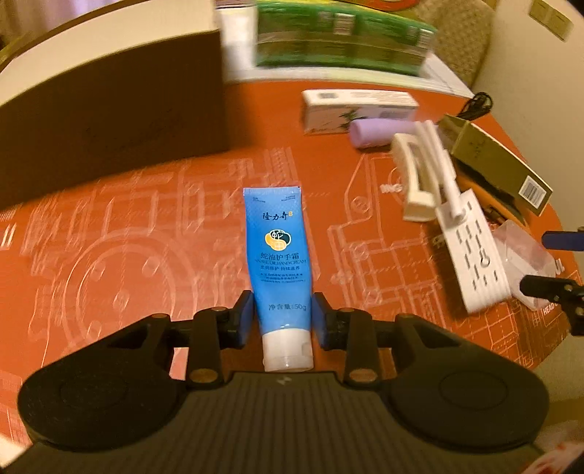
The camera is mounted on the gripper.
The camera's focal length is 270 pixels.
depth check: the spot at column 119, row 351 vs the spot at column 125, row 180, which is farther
The spot at column 125, row 180
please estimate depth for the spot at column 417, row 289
18.6 cm
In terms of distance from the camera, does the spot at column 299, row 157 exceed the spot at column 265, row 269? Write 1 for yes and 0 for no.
1
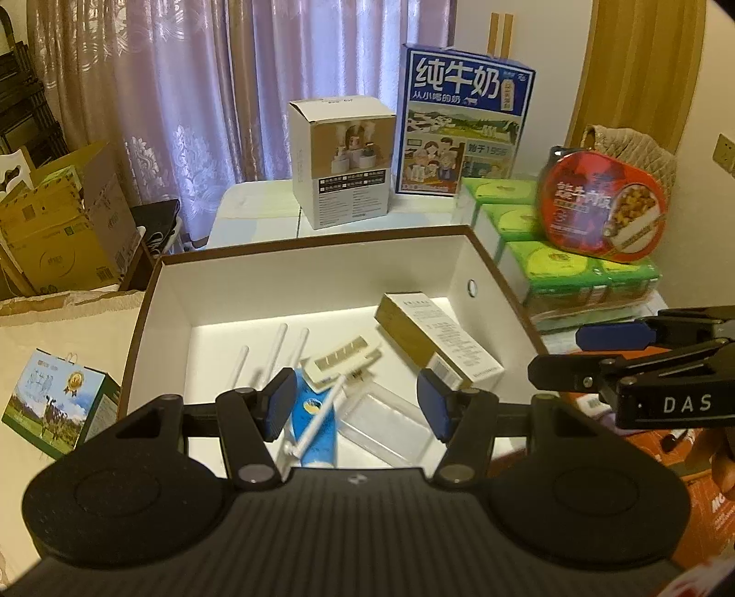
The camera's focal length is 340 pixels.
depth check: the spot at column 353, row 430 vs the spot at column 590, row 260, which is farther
The spot at column 590, row 260
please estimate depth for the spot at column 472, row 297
37.6 cm
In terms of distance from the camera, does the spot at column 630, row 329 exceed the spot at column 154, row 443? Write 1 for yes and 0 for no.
1
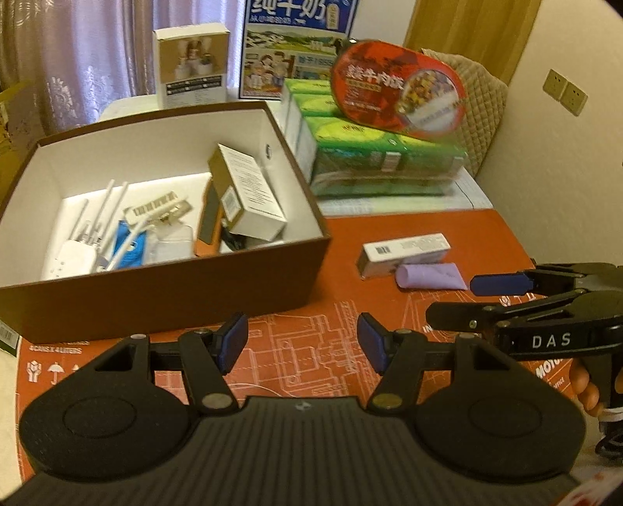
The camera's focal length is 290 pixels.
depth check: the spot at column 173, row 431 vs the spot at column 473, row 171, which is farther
The spot at column 473, row 171
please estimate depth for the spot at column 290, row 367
26.8 cm
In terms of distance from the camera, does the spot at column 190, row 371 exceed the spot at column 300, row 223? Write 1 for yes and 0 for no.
0
